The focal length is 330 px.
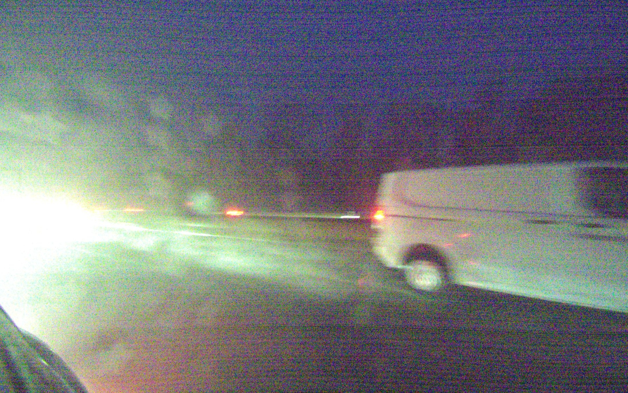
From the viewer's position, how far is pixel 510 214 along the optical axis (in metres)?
4.31

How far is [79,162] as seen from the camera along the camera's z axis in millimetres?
3640

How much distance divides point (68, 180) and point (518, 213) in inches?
218

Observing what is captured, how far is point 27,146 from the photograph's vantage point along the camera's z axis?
3688 millimetres

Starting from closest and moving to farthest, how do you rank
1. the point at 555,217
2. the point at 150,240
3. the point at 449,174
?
1. the point at 555,217
2. the point at 449,174
3. the point at 150,240

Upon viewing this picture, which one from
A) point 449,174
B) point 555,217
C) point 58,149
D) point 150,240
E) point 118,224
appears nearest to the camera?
point 58,149

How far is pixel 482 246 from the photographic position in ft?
14.4

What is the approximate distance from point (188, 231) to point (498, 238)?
1380 cm

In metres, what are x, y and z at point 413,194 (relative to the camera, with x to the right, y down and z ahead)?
(1.63, -0.01, 5.11)

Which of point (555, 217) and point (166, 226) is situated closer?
point (555, 217)

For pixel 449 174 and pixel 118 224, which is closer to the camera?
pixel 449 174

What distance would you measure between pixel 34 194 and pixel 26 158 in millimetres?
608

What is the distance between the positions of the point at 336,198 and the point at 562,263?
343 centimetres

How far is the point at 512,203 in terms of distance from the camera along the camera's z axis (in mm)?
4338

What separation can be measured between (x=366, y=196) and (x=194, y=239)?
9.69 metres

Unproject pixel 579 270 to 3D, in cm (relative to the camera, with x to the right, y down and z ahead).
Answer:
(322, 87, 389)

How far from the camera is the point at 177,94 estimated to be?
5.18 feet

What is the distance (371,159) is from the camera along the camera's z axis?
5.59 metres

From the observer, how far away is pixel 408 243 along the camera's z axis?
200 inches

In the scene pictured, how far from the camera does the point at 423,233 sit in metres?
4.90

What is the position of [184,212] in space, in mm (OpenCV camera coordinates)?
(-8220, 1112, 21493)

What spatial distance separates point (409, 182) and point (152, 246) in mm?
9321
